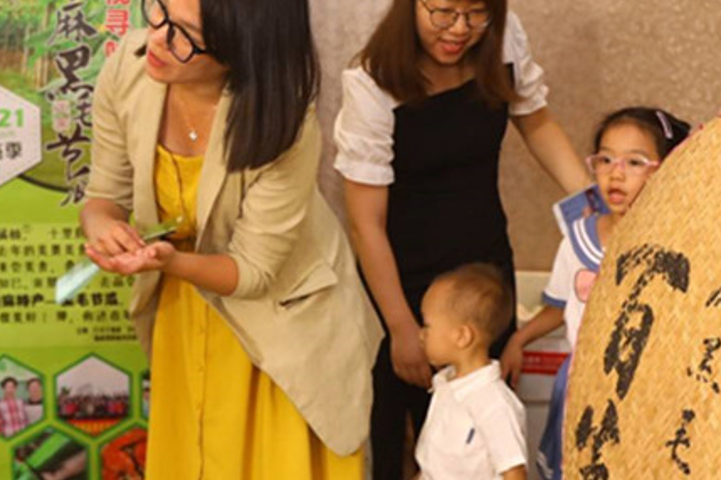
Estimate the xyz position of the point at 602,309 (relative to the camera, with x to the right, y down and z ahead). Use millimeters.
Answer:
(347, 102, 2201)

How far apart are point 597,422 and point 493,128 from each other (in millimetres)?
1208

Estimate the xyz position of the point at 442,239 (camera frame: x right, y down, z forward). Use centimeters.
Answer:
(18, 0, 326)

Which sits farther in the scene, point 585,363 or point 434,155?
point 434,155

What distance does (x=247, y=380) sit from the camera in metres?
2.73

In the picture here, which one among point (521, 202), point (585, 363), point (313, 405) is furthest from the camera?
point (521, 202)

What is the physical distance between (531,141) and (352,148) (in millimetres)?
450

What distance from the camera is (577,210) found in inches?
119

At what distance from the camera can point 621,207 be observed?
2894 mm

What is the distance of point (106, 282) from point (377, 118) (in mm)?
1002

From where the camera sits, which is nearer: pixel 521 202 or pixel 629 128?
pixel 629 128

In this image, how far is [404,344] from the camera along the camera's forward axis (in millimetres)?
3120

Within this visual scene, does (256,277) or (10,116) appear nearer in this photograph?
(256,277)

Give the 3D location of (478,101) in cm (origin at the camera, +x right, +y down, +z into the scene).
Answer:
(24, -29, 317)

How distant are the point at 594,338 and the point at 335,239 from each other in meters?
0.71

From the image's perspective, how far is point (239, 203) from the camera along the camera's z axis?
263 centimetres

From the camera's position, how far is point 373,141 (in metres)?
3.11

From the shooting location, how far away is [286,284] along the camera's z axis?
2.69 meters

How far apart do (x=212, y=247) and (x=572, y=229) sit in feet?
2.50

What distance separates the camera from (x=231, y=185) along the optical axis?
8.54 ft

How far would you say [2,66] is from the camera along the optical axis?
142 inches

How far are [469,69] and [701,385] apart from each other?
4.58 ft

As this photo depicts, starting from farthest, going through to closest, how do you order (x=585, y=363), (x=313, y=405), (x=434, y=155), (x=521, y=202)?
1. (x=521, y=202)
2. (x=434, y=155)
3. (x=313, y=405)
4. (x=585, y=363)
